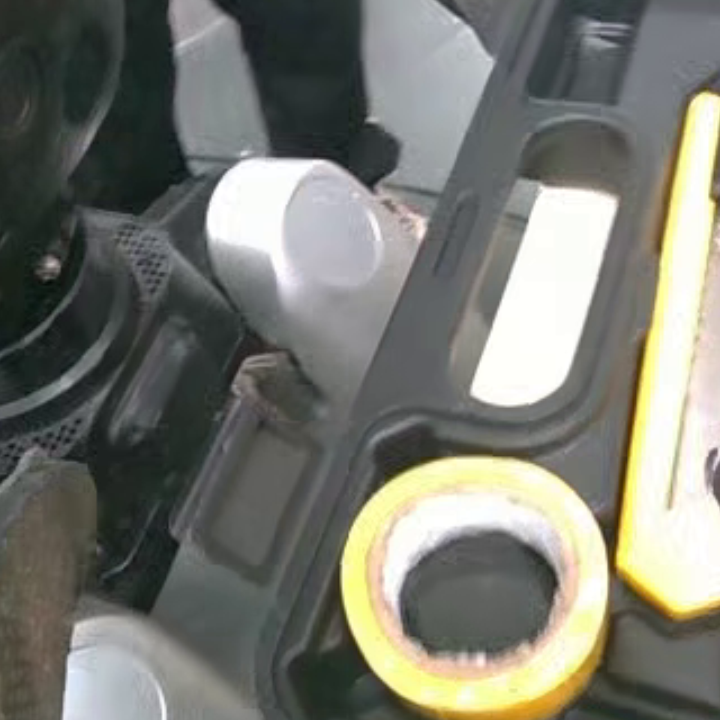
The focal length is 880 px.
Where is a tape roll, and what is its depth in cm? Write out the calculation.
Position in the image: (442, 502)
Edge pixels: (343, 594), (606, 594)
Size in pixels = 606 - 343 = 263 px
Real size ~ 4.7 cm
Distance = focal length * real size / size in pixels = 880 * 4.7 / 263 = 15.7 cm
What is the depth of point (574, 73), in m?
0.251
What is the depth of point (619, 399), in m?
0.188
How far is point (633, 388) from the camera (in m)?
0.189
